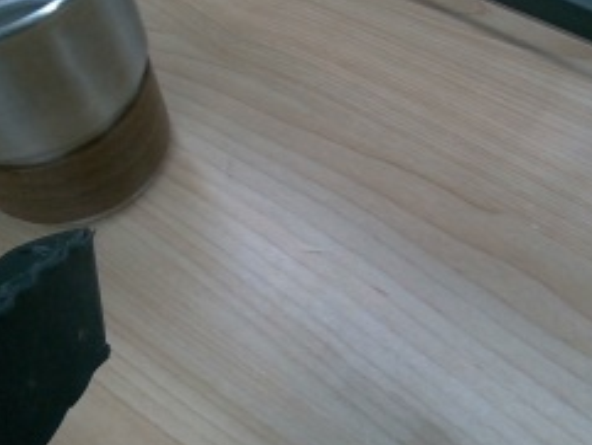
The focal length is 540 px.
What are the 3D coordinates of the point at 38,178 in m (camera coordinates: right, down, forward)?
(-0.074, -0.013, 0.155)

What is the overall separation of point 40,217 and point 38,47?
73mm

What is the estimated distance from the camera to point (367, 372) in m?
0.158

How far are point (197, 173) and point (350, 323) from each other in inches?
3.05

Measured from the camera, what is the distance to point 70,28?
12.1 centimetres

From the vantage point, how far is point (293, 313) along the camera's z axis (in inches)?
6.61

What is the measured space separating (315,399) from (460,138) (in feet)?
0.357

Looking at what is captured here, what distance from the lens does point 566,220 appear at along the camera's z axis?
18.0cm

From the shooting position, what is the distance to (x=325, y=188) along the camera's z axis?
190 mm

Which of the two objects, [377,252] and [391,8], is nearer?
[377,252]

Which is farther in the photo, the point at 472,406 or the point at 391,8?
the point at 391,8

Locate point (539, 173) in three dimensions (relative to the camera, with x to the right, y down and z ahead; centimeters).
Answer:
(8.8, -1.8, 19.0)

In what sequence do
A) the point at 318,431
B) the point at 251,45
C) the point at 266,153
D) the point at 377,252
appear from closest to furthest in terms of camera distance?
1. the point at 318,431
2. the point at 377,252
3. the point at 266,153
4. the point at 251,45

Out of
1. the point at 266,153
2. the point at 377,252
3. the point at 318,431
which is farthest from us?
the point at 266,153

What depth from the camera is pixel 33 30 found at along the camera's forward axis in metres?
0.114

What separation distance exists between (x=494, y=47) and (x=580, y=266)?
4.01 inches

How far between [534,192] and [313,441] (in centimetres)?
11.3

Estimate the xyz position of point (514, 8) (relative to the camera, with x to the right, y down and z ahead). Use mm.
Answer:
(98, -96, 232)

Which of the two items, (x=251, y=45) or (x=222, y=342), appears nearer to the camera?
(x=222, y=342)

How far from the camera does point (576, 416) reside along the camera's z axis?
0.150 meters

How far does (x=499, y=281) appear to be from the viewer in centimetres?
17.0

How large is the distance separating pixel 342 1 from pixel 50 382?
21.1 cm

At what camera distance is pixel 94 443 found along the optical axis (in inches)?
5.99
